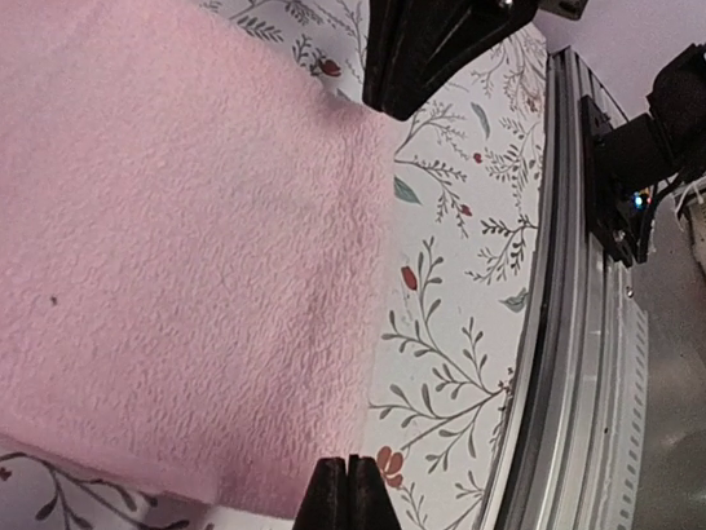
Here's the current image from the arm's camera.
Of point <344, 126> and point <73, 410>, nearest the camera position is point <73, 410>.
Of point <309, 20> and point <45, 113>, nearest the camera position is point <45, 113>.
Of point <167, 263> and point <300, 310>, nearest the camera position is point <167, 263>.
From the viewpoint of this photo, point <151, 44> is 14 centimetres away.
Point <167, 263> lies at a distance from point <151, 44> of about 9 centimetres.
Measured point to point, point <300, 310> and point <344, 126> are 8 centimetres apart.
